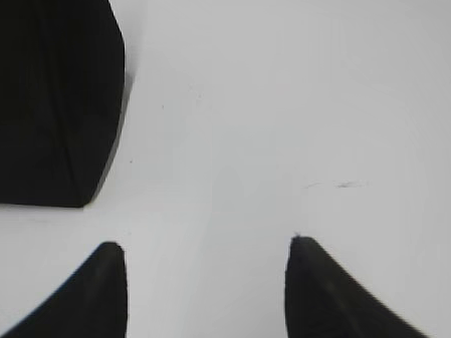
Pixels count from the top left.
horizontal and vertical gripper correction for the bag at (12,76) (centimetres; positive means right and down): (-11.4, -0.6)
